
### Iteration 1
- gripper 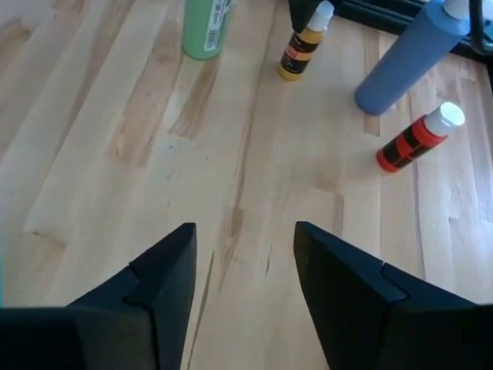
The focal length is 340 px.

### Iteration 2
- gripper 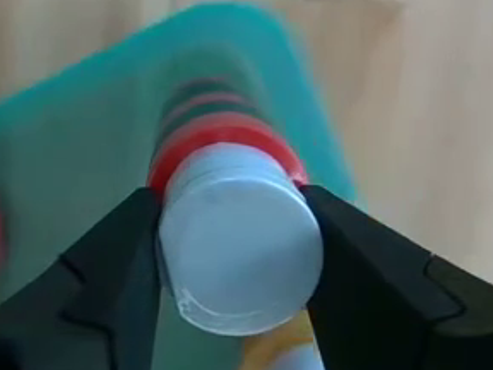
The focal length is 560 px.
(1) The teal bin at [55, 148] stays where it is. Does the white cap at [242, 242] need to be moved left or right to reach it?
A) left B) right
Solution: A) left
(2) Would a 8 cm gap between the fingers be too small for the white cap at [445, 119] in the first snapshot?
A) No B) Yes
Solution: A) No
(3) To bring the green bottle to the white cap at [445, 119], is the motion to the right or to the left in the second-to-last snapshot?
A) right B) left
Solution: A) right
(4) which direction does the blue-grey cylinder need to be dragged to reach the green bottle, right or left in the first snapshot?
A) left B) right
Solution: A) left
